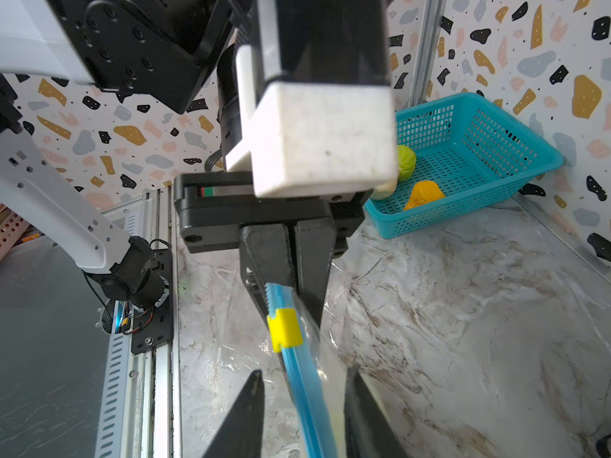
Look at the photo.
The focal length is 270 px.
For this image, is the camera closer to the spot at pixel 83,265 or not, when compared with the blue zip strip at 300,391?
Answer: No
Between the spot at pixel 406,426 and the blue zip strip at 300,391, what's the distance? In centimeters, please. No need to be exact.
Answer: 35 centimeters
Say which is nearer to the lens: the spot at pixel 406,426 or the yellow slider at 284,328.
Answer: The yellow slider at 284,328
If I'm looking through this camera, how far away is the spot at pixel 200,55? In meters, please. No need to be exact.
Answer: 0.14 meters
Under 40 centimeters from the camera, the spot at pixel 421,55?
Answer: No
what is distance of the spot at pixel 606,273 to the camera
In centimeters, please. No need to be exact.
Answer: 45 centimeters
